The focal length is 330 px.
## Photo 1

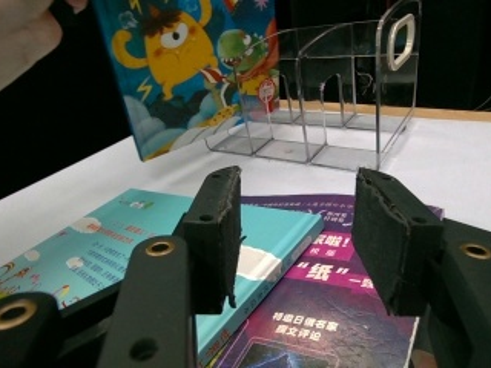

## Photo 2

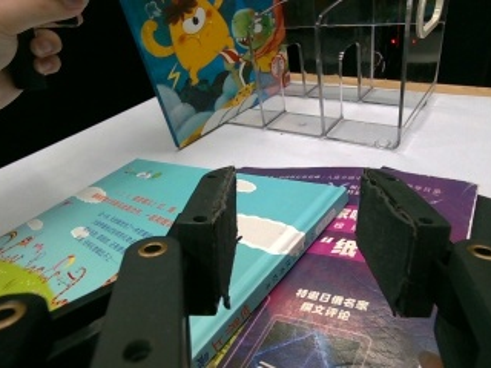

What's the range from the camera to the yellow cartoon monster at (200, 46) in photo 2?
About 38.4 centimetres.
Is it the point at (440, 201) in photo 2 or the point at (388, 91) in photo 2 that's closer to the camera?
The point at (440, 201) in photo 2.
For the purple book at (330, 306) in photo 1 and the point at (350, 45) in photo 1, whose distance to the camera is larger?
The point at (350, 45) in photo 1.
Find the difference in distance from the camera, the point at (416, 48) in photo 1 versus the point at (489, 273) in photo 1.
About 29.7 centimetres.
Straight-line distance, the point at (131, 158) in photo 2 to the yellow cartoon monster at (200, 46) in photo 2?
About 15.3 centimetres.
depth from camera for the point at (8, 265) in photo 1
About 31.4 centimetres.
